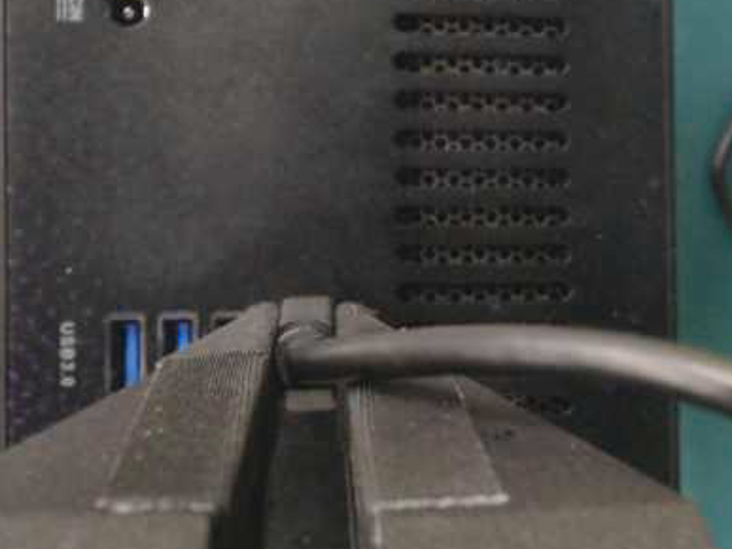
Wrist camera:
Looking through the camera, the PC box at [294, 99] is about 7 inches away.
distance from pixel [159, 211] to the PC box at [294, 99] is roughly 1 inch
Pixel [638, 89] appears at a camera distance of 8 inches.
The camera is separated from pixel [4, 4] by 7 inches.
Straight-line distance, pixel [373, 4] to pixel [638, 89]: 2 inches.
